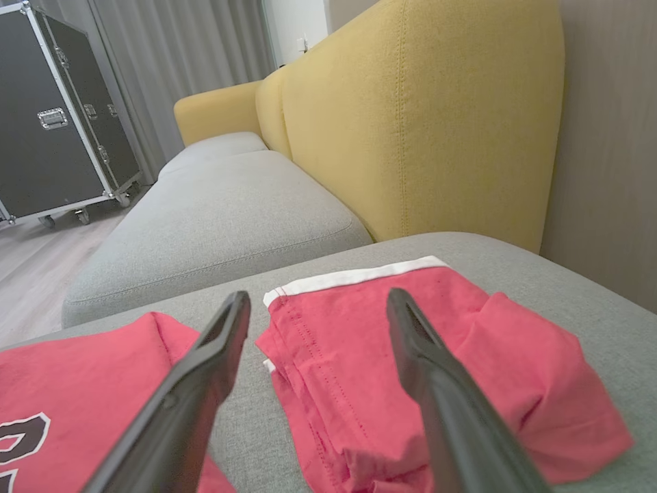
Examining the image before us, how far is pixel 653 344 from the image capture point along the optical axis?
0.760 feet

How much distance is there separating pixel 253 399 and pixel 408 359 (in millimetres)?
169

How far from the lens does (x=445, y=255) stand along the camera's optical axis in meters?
0.40

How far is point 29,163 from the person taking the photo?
6.815 ft

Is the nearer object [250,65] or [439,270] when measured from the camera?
[439,270]

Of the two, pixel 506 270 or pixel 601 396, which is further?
pixel 506 270

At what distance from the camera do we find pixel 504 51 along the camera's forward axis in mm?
496

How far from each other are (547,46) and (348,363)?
22.23 inches

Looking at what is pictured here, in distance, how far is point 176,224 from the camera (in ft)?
2.20

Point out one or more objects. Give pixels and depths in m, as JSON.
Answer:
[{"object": "black wheeled case", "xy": [13, 109], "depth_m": 1.961}, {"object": "shorts", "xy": [365, 369], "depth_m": 0.192}]

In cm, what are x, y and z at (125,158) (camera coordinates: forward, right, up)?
(275.5, -167.1, 72.4)

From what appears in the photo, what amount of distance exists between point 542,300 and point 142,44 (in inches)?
144.32

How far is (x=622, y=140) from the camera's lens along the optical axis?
1.657 ft

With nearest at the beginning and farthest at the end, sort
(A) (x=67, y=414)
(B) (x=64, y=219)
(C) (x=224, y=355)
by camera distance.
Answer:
(C) (x=224, y=355)
(A) (x=67, y=414)
(B) (x=64, y=219)

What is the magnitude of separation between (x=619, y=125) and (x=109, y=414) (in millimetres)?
695

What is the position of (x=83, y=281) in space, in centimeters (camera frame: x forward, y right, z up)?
(55.3, -42.1, -5.9)

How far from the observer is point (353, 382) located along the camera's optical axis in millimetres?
184

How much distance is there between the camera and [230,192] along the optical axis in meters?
0.83
